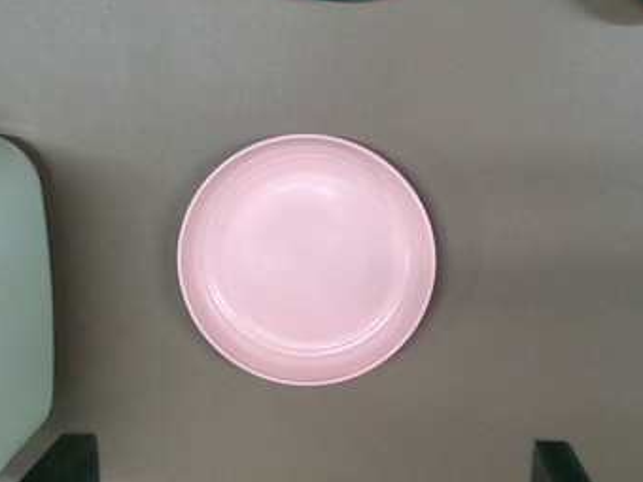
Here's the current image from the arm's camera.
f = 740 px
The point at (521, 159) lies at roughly fifty-seven centimetres from the camera.
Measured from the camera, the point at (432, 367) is sixty centimetres away.
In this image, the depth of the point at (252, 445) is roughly sixty-two centimetres.
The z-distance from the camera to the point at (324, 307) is fifty-nine centimetres.
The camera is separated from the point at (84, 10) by fifty-six centimetres.
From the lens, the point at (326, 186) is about fifty-seven centimetres away.
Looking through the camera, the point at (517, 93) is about fifty-five centimetres away.
